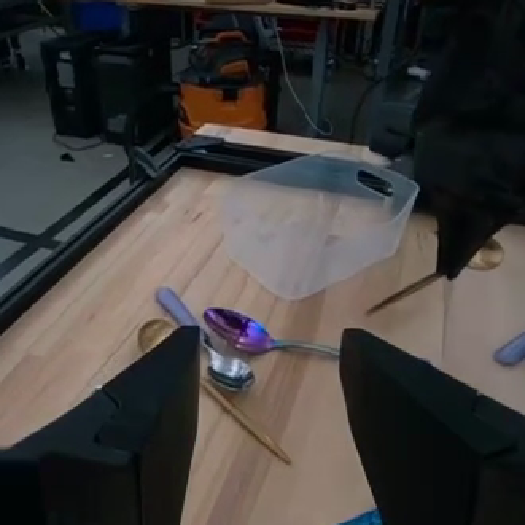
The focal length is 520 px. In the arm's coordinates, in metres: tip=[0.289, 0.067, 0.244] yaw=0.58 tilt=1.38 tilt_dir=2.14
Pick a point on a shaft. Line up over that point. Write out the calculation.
Shaft: pixel (404, 293)
Where the gripper would land: below the picture
Error right in the picture: about 0.168 m
Error up in the picture: about 0.346 m
Picture right, in the arm's axes = (cos(yaw), sin(yaw)) = (cos(0.58), sin(0.58)) = (0.836, 0.548)
Picture up, in the arm's axes = (-sin(yaw), cos(yaw)) = (-0.548, 0.836)
Move = error right * picture right + error up * picture up = 0.168 * (0.836, 0.548) + 0.346 * (-0.548, 0.836) = (-0.049, 0.381) m
Goal = tip + move = (0.289, 0.067) + (-0.049, 0.381) = (0.240, 0.448) m
Distance to move = sqrt((-0.049)^2 + 0.381^2) = 0.384 m
Lined up to begin with (within 0.02 m)? 0.384 >= 0.02, so no
